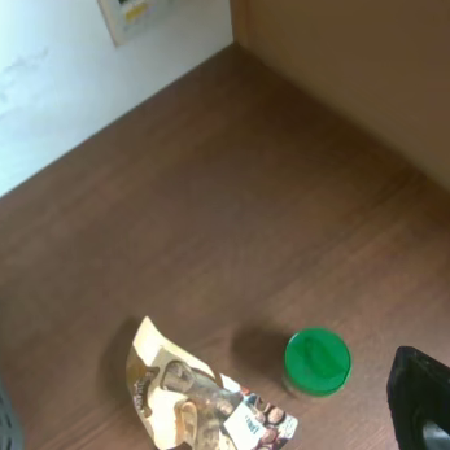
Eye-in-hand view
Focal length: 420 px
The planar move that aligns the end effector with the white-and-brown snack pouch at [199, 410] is 2.6 cm right and 31.4 cm down.
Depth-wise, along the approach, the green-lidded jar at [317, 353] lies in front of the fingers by 26.0 cm.
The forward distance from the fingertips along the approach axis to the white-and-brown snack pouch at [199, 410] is 25.8 cm.
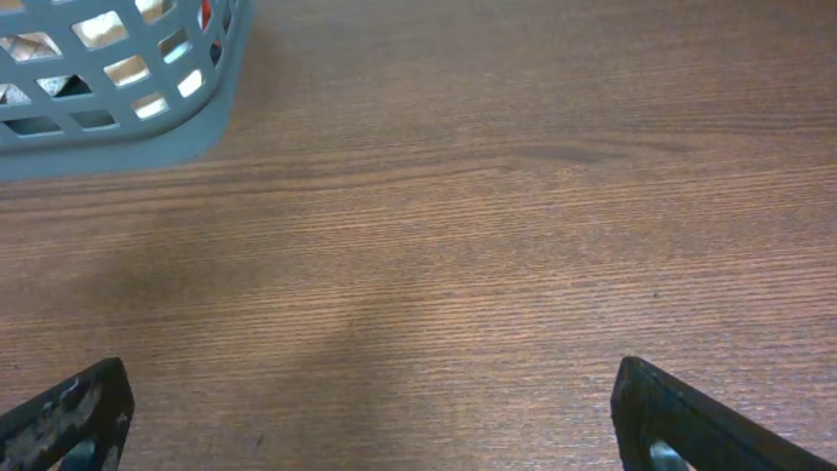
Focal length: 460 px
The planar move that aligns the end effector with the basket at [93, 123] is 16.0 cm left and 1.0 cm up.
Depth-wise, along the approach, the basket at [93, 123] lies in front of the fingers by 18.2 cm.
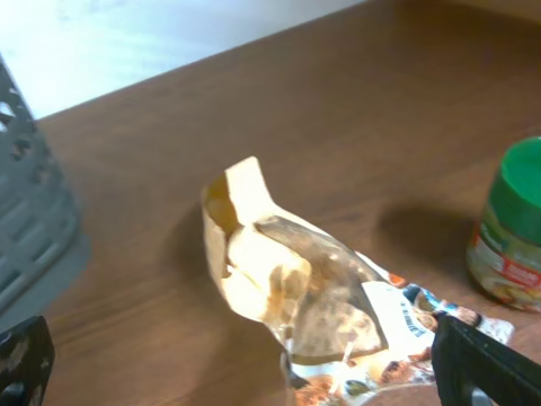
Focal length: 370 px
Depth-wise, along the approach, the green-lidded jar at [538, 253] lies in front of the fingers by 8.8 cm.
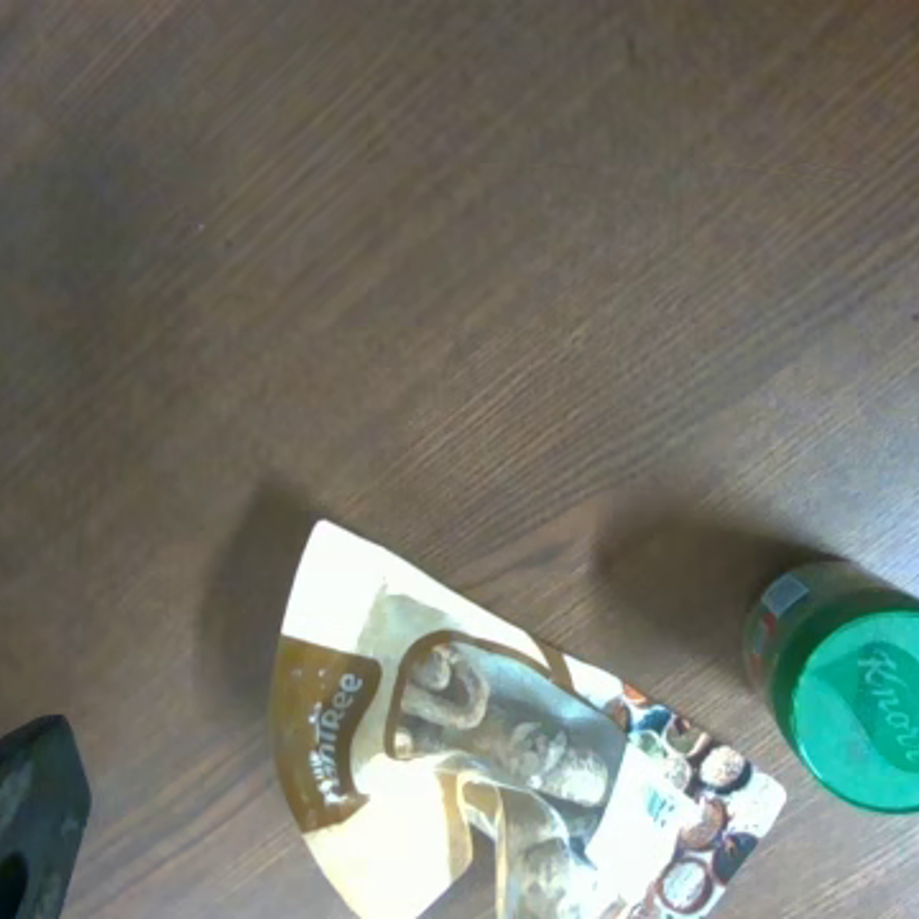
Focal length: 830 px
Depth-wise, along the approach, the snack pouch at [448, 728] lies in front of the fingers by 17.0 cm.
